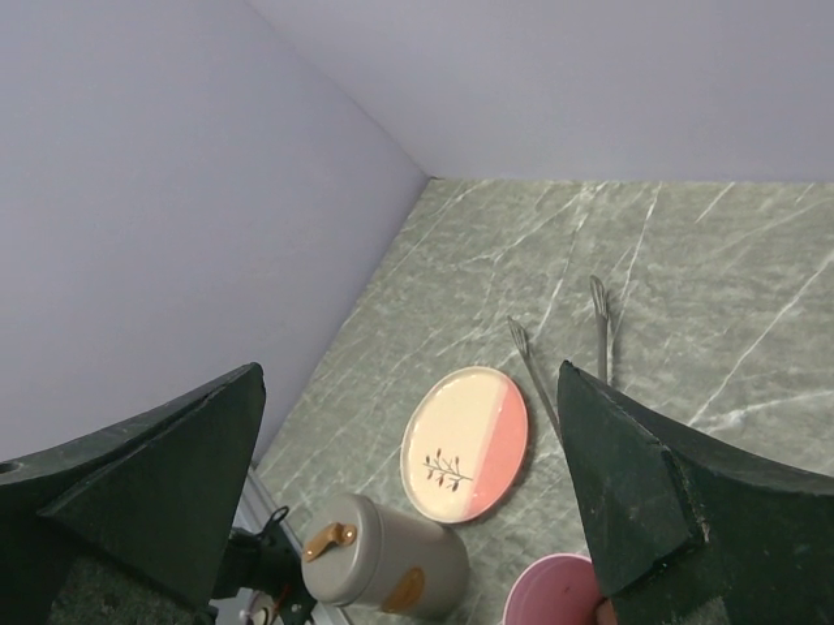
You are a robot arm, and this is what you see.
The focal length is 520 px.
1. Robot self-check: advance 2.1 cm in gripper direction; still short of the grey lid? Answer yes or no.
Yes.
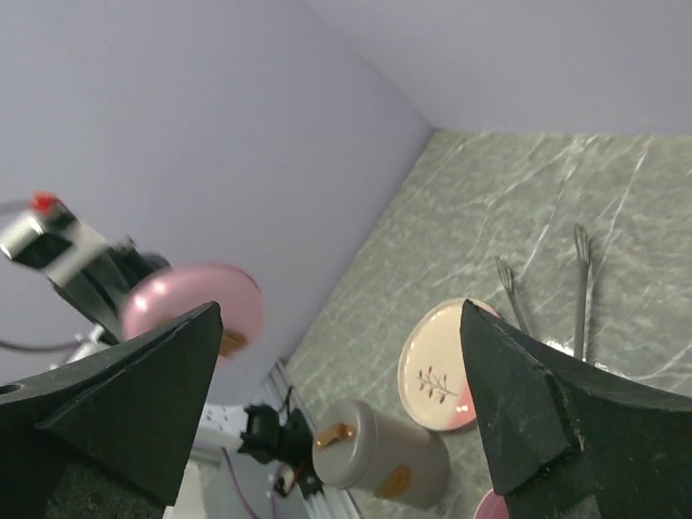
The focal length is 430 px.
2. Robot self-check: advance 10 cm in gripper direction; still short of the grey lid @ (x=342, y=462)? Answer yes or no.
No.
